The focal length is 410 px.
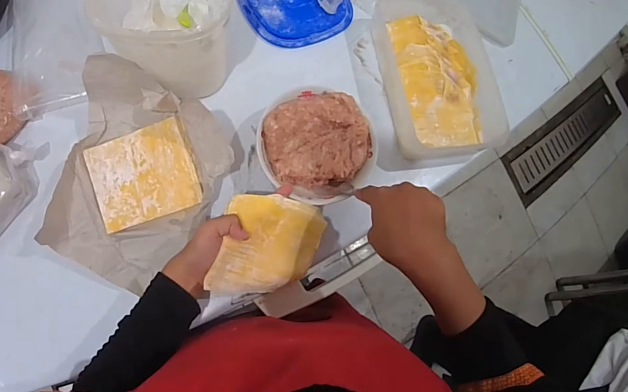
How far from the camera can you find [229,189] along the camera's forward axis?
524 mm

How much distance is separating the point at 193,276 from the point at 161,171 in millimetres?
140

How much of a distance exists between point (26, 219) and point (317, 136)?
421 mm

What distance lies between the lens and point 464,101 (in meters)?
0.573

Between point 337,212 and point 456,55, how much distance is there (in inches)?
12.54

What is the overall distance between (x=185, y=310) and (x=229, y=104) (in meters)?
0.282

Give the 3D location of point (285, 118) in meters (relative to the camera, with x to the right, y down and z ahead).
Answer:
(-0.033, -0.094, 0.491)

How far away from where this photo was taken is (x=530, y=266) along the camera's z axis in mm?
1604

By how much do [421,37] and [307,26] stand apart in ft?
0.588

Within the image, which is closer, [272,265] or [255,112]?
[272,265]

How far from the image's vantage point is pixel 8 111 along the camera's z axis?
0.451 m

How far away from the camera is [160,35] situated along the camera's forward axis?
13.95 inches

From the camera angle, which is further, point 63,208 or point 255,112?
point 255,112

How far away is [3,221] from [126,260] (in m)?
0.184

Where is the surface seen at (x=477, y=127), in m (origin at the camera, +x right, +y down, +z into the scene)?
(0.259, -0.097, 0.597)

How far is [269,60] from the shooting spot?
57.1 centimetres

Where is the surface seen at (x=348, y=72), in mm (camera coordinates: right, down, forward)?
(56, -178, 585)

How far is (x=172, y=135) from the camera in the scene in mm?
477

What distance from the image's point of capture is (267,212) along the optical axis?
1.449 ft

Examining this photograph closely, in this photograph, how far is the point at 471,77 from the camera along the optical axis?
60.7 cm
